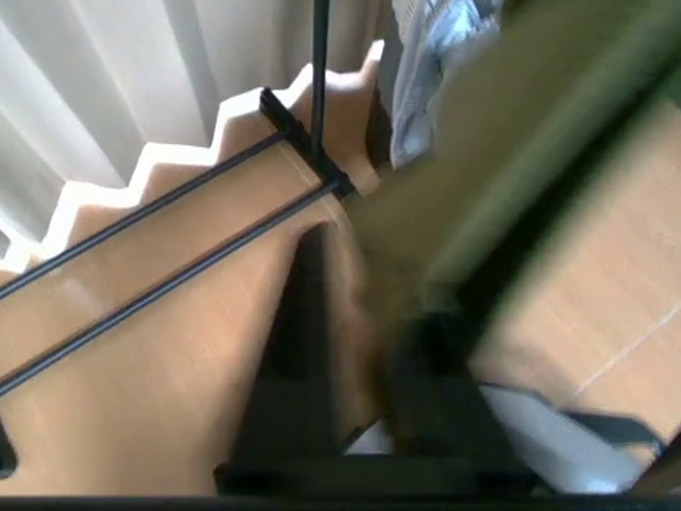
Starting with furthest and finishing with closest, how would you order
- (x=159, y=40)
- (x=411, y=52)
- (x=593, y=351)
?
(x=593, y=351) > (x=159, y=40) > (x=411, y=52)

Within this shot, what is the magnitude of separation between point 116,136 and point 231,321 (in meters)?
0.409

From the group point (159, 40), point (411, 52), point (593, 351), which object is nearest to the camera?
point (411, 52)

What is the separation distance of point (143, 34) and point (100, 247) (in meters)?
0.405

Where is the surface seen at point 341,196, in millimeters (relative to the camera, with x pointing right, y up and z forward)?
(2, 122, 956)

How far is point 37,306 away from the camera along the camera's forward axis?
0.820 metres

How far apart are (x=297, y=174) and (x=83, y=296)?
0.482m

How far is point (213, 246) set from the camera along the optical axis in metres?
0.895

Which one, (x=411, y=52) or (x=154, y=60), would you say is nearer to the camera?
(x=411, y=52)

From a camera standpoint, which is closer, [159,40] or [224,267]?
[159,40]

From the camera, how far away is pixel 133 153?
0.900 m

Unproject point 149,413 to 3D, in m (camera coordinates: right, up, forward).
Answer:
(-0.324, -0.268, 0.766)

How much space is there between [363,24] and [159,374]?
2.652ft

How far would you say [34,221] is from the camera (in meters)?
0.842

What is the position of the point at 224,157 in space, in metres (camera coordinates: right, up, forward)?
(-0.247, 0.210, 0.979)

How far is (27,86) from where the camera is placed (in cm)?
65.6

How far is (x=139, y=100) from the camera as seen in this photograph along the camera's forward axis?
81.3cm

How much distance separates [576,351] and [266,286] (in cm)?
57.9

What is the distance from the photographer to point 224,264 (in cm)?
87.9

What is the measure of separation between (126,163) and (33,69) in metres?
0.273

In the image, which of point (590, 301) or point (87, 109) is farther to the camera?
point (590, 301)

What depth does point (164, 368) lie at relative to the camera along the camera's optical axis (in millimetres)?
796

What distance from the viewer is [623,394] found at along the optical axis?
2.773ft
